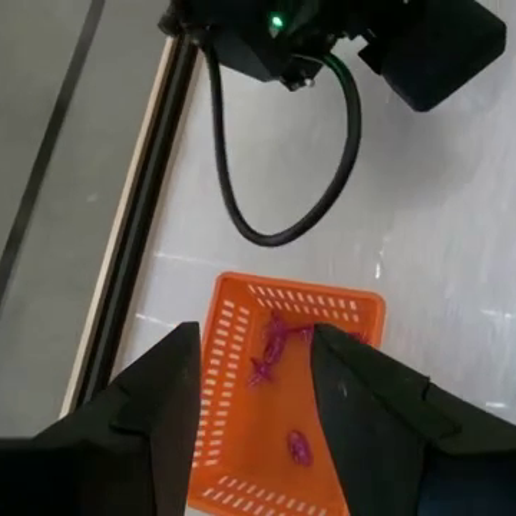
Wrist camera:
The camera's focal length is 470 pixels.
[request] Does the orange basket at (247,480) lie closer than 5.1 in to the tips of the claw? Yes or no?
[reply] No
